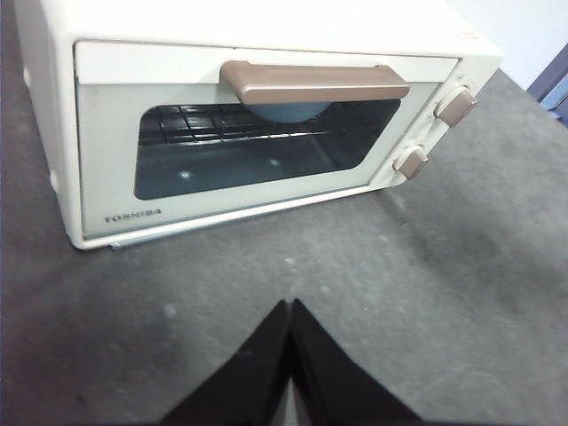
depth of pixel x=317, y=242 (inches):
16.9
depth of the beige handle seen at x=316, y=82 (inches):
9.6
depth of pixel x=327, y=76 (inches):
10.0
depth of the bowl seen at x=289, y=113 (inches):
11.5
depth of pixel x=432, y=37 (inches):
12.6
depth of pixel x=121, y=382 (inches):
11.2
